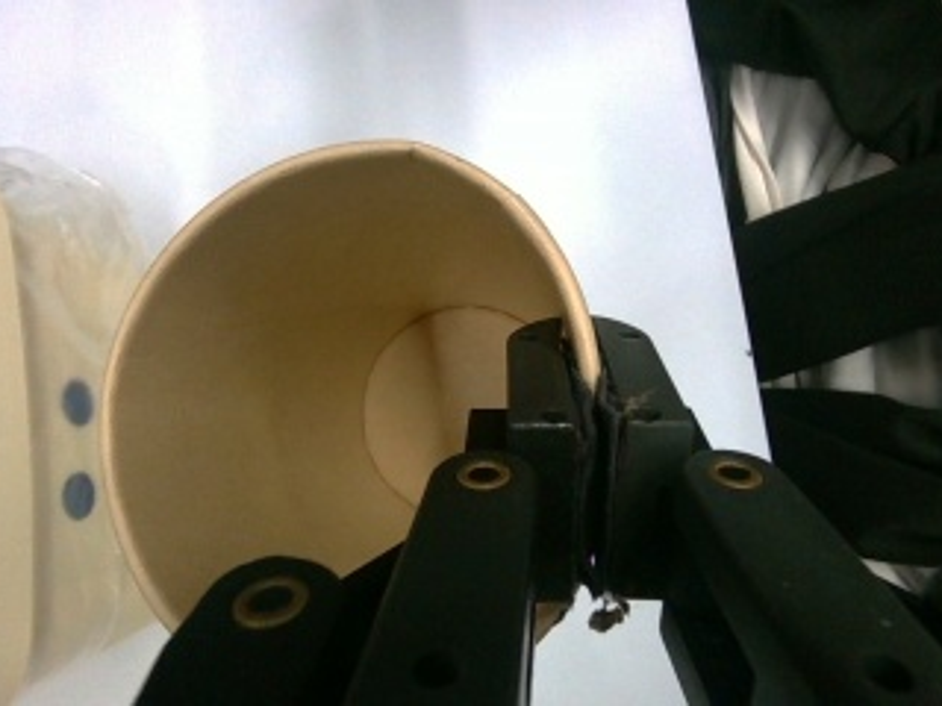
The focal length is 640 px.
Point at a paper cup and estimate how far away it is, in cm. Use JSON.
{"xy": [337, 298], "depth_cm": 16.6}
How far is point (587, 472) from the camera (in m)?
0.084
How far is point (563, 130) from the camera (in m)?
0.305
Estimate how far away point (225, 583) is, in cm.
6.0
